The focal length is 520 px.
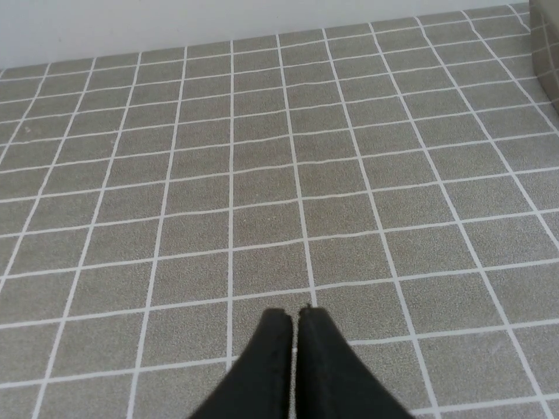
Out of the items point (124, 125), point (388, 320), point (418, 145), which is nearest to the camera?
point (388, 320)

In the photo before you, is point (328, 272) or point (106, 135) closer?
point (328, 272)

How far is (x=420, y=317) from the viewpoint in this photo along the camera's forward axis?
27.6 centimetres

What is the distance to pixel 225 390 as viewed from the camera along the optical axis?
0.08 metres

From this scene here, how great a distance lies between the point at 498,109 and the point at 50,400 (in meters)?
0.36

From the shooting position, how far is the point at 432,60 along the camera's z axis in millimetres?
477

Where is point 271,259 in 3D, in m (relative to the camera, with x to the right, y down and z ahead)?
(-0.005, 0.030, 0.316)

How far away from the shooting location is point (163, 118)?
445 mm

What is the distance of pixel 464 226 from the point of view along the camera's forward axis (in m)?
0.32

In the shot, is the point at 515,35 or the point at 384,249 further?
the point at 515,35

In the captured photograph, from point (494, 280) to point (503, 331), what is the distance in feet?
0.11

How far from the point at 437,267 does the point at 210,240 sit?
0.14m

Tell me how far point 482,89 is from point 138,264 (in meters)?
0.31

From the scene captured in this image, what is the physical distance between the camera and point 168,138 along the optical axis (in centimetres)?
42.3

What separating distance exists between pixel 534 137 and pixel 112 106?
1.128 feet

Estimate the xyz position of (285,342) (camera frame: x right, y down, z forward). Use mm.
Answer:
(1, 25, 97)

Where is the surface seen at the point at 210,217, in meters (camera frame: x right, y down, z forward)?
(-0.046, 0.006, 0.348)

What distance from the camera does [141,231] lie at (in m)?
0.34

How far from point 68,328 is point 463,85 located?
0.35m

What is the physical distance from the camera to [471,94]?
43.0cm

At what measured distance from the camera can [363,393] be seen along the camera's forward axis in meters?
0.08

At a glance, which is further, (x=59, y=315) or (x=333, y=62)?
(x=333, y=62)

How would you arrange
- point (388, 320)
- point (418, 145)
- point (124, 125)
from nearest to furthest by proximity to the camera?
point (388, 320) < point (418, 145) < point (124, 125)
